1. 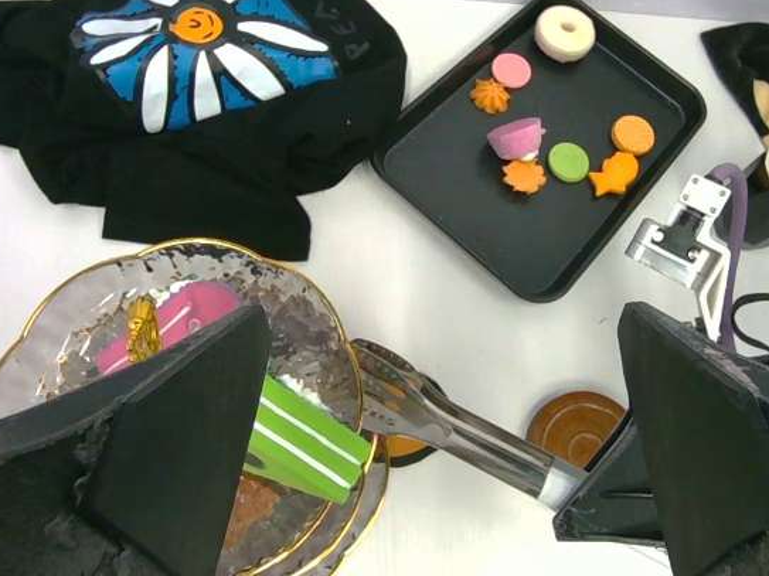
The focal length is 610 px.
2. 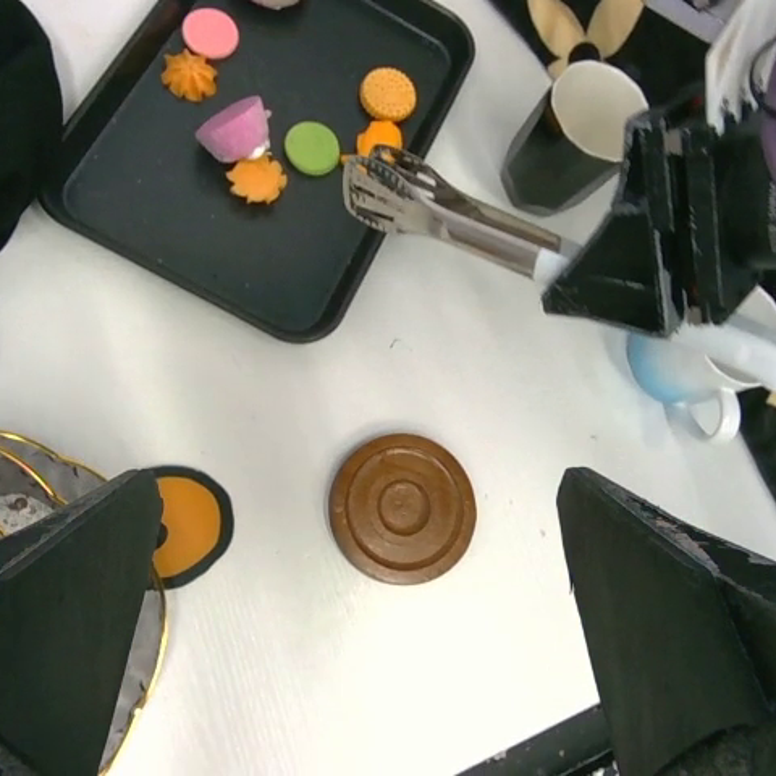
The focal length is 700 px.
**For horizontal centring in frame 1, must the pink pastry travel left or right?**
left

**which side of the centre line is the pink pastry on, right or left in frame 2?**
left

